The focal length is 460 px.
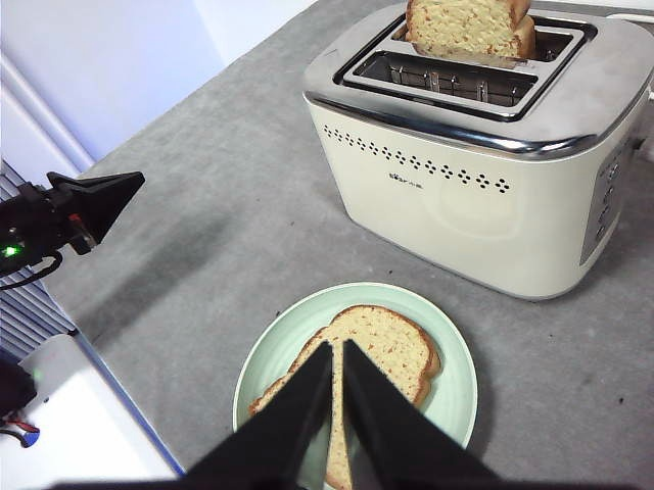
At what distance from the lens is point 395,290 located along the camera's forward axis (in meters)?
0.424

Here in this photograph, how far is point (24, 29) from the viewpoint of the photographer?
1.056 metres

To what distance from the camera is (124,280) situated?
1.844ft

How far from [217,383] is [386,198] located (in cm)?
23.5

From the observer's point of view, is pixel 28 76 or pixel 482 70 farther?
pixel 28 76

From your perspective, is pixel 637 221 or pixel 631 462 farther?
pixel 637 221

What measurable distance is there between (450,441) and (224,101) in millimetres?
784

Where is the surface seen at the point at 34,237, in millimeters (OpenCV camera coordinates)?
(-273, -6, 421)

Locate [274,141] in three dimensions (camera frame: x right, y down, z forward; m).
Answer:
(-0.088, -0.148, 0.666)

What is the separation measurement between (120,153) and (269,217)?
13.98 inches

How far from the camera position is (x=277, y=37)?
0.884m

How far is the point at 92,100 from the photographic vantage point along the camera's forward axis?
121.9cm

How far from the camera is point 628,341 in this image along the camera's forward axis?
360mm

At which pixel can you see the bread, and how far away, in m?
(388, 342), 0.387 m

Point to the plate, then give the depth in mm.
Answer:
(450, 392), 367 mm

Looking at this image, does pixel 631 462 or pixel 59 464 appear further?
pixel 59 464

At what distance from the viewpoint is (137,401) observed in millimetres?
446

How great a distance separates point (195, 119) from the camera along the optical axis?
76.5 cm

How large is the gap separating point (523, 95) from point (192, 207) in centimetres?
44.1
